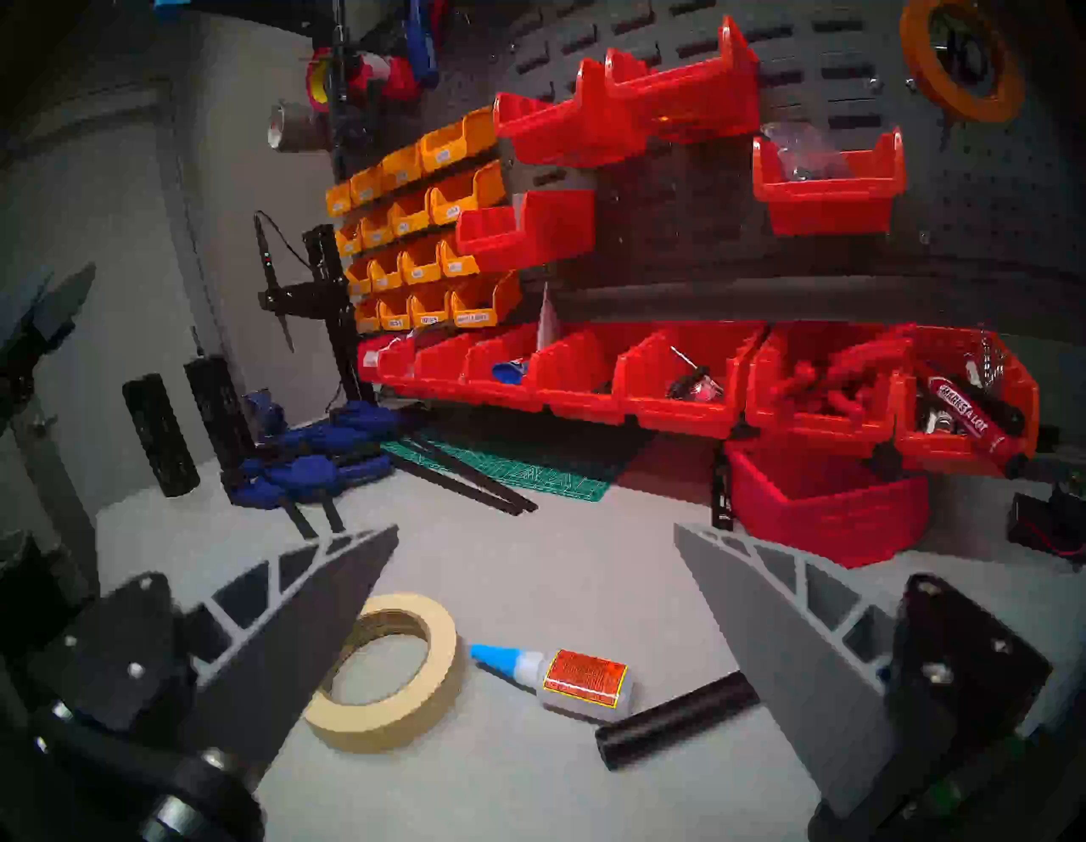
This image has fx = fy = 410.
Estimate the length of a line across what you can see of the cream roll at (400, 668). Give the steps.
True size ≈ 11.0 cm
Edge pixels: (352, 753), (438, 603)
Size in the image = √((438 − 352)² + (753 − 603)²) = 173 px
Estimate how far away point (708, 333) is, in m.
0.453
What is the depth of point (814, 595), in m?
0.072
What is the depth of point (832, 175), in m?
0.288
